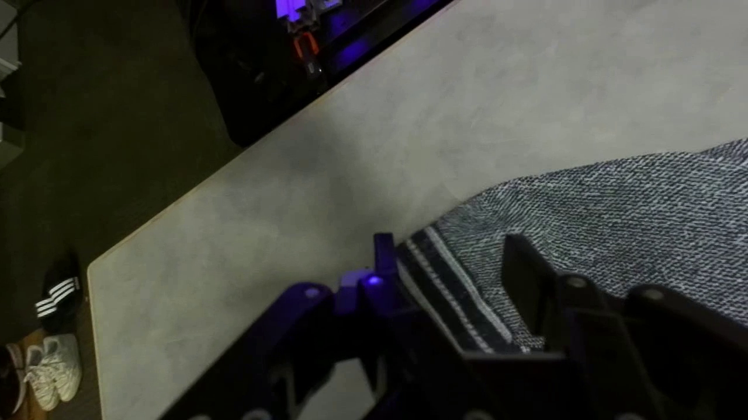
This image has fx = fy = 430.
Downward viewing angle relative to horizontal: 60 degrees
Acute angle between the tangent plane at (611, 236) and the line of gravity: 82 degrees
